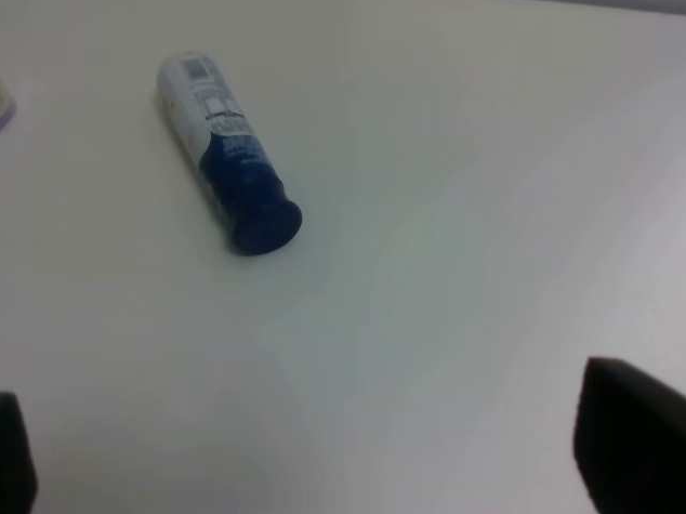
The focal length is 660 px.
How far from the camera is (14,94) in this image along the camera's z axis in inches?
22.01

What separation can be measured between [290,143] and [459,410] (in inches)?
9.70

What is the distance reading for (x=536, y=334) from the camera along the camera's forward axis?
417 millimetres

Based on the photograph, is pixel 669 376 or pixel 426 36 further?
pixel 426 36

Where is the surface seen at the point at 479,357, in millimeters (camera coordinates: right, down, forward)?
(85, 62, 410)

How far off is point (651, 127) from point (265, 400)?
0.36 m

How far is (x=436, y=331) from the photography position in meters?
0.42

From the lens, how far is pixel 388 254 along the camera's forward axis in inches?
17.94

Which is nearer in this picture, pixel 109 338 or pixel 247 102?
pixel 109 338

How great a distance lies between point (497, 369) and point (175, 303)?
210 mm

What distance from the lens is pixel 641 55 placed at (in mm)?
565

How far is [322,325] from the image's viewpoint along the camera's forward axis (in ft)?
1.40

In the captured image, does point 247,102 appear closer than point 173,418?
No

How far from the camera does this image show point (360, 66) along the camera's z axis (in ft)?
1.86

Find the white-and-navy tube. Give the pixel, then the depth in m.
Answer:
(227,154), 0.449 m

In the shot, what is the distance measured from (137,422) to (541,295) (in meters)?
0.26

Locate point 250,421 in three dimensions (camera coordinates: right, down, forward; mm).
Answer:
(-54, 97, 390)

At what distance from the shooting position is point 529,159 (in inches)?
19.76
